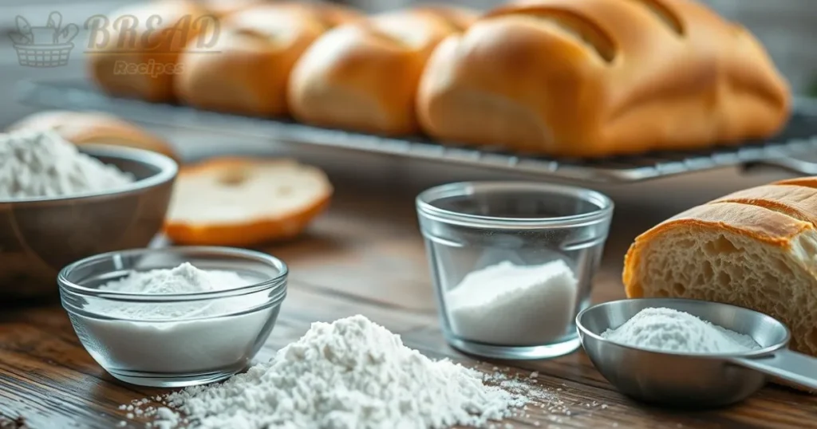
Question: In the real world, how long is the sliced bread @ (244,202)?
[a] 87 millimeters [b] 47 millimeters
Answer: [a]

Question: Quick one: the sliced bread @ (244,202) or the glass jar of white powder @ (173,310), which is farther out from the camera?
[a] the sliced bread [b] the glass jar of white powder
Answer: [a]

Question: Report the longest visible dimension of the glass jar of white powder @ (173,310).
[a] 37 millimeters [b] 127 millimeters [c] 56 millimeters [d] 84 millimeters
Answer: [d]

